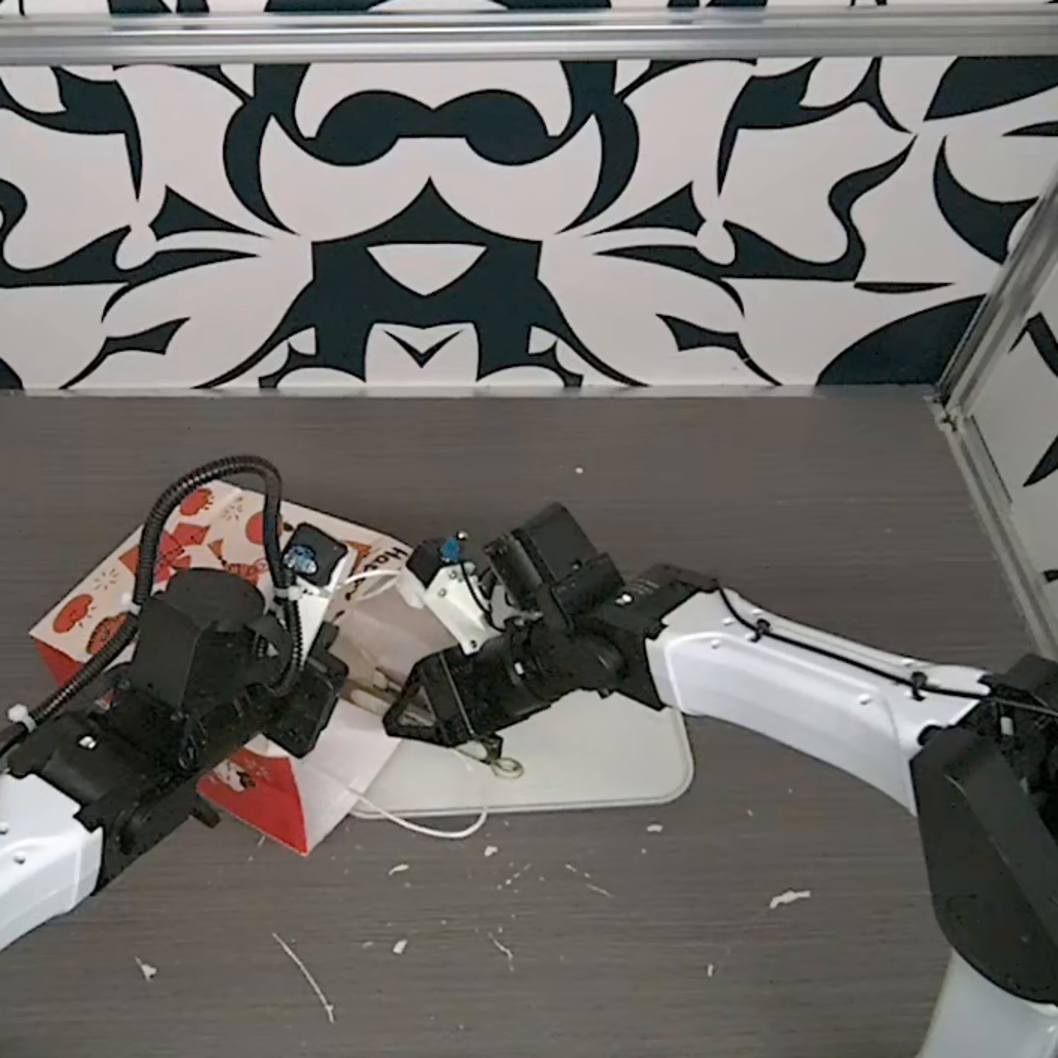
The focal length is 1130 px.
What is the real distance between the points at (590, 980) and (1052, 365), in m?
0.763
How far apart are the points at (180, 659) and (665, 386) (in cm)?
82.8
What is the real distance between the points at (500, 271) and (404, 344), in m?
0.138
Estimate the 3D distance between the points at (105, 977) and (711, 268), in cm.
87.1
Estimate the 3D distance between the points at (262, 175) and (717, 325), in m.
0.512
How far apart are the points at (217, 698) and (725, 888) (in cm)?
48.1
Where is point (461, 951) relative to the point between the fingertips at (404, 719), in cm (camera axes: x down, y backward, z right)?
17.3, 1.8, 4.3
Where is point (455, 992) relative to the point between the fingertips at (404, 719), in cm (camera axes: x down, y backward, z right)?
19.9, 3.0, 3.7
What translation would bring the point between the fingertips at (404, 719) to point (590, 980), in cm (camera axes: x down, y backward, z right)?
18.9, 3.2, 13.8
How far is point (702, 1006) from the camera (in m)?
0.838
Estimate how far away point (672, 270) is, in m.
1.175
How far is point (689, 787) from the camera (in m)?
0.931
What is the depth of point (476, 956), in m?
0.861
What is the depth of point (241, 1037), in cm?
81.9
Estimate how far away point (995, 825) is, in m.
0.477
